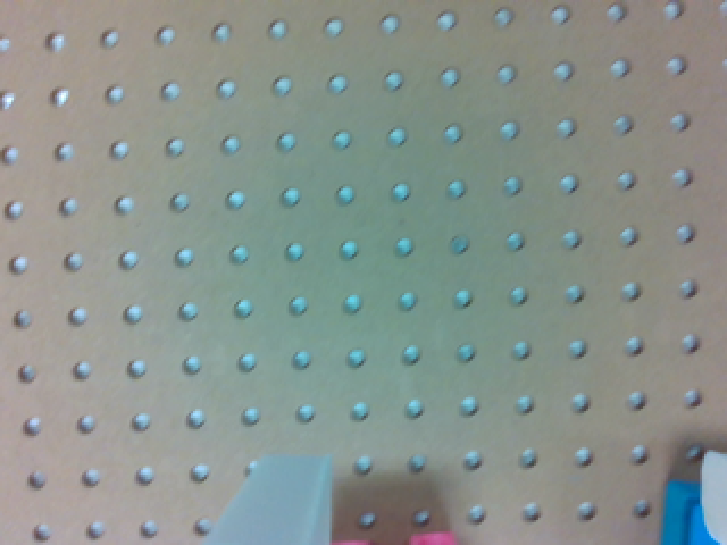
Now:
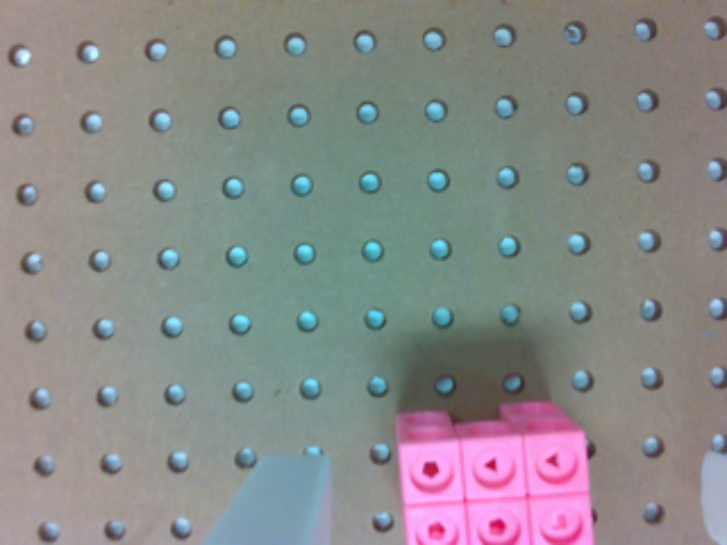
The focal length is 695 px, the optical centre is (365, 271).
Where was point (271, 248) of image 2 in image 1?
[225, 413]
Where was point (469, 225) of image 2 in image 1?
[382, 393]
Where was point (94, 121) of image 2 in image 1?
[83, 316]
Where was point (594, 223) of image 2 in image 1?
[480, 391]
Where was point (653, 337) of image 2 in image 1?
[530, 480]
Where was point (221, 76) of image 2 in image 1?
[183, 279]
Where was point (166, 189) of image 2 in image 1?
[141, 367]
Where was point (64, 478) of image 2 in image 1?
out of view
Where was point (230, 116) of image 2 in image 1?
[191, 310]
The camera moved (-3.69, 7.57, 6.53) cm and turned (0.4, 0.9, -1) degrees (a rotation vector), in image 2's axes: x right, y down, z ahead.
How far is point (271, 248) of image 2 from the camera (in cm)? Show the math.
Match in image 1: (225, 413)
Lens distortion: small
Corrected for the turn = (225, 413) rotated by (-0.4, -0.9, 1) degrees = (211, 416)
Parallax in y = 416 - 248 = 168 px
Pixels from centre = 416 - 271 = 145 px
Depth = (focal length · move down - pixels from centre · move ahead) / parallax = (695 · 7.57 - 145 · 6.53) / 168 = (5261.15 - 946.85) / 168 = 4314.3 / 168 = 25.7 cm
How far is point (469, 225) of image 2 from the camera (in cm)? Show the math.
Match in image 1: (382, 393)
Lens distortion: small
Corrected for the turn = (382, 393) rotated by (-0.4, -0.9, 1) degrees = (369, 398)
Parallax in y = 398 - 225 = 173 px
Pixels from centre = 398 - 271 = 127 px
Depth = (focal length · move down - pixels from centre · move ahead) / parallax = (695 · 7.57 - 127 · 6.53) / 173 = (5261.15 - 829.31) / 173 = 4431.84 / 173 = 25.6 cm
